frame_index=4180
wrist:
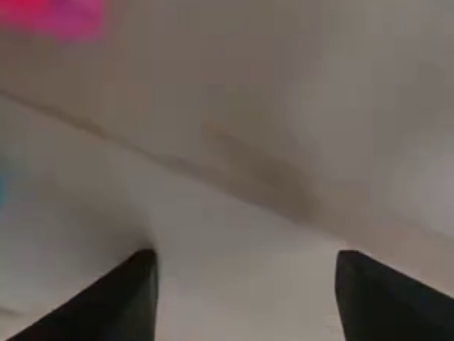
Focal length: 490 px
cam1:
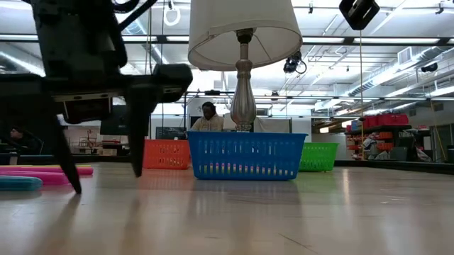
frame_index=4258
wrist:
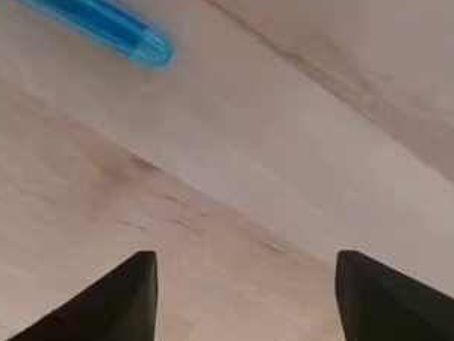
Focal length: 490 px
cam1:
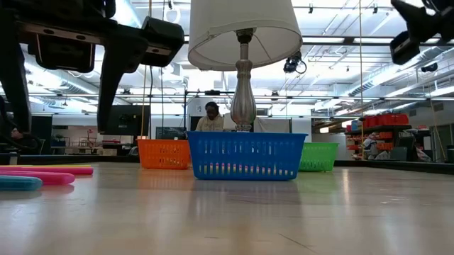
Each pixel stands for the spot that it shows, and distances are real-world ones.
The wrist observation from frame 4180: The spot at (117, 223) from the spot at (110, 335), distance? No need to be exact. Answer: 33 millimeters.
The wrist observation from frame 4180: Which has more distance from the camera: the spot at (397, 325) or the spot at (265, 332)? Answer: The spot at (265, 332).
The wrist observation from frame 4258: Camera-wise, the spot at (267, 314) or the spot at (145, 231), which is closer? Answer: The spot at (145, 231).
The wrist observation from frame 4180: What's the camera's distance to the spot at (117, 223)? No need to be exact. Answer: 98 millimeters.
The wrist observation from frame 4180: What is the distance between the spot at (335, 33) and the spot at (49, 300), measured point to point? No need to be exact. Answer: 80 millimeters.
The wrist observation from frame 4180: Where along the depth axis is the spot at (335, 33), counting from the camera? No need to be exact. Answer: 89 millimeters.
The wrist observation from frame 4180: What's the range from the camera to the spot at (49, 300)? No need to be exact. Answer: 104 millimeters.
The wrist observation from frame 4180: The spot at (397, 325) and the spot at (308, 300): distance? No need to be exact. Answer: 51 millimeters.
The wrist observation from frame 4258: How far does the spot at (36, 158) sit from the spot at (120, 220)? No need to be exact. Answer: 31 millimeters.
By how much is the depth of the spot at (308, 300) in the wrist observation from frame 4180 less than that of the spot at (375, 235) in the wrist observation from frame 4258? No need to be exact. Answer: 38 millimeters.
